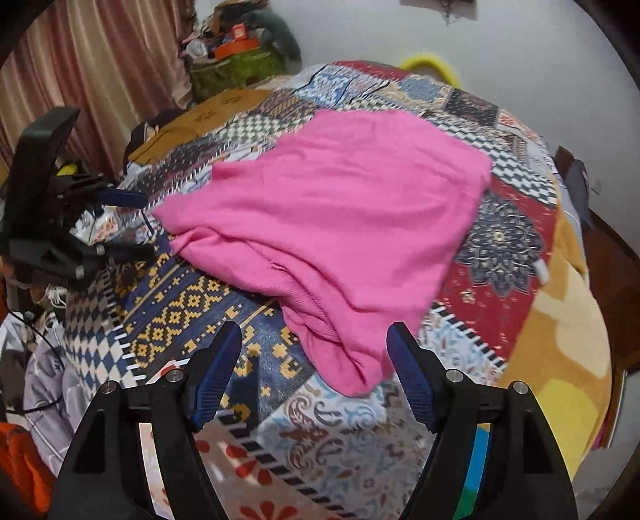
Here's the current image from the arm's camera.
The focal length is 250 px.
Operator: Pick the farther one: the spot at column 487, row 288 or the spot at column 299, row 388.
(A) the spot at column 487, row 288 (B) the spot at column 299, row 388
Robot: (A)
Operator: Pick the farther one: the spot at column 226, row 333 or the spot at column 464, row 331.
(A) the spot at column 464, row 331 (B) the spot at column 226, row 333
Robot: (A)
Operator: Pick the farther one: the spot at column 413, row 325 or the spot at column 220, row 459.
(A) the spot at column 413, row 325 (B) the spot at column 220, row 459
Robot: (A)
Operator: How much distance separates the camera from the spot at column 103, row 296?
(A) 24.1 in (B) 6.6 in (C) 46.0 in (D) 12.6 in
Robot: (B)
